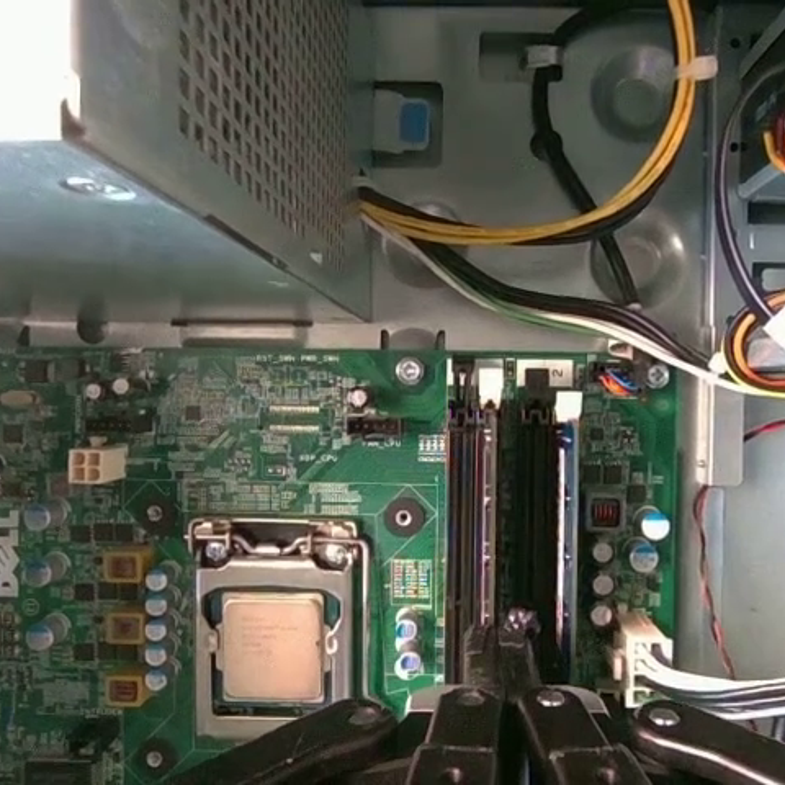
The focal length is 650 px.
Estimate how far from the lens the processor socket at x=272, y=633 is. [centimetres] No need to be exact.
~19 centimetres

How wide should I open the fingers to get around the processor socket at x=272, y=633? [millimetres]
~31 millimetres

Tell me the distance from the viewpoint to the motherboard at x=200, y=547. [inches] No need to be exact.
~8 inches

